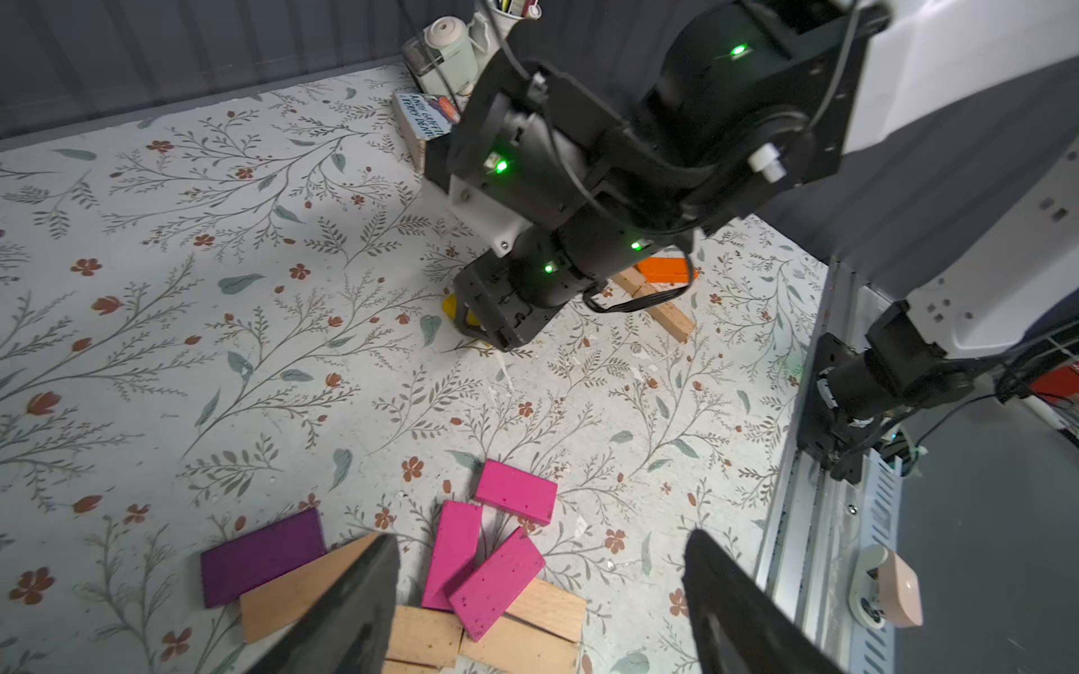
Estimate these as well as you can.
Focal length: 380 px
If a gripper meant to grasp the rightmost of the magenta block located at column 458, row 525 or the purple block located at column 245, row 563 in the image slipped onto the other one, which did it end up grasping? the purple block
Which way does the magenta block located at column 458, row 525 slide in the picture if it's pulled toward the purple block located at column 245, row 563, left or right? left
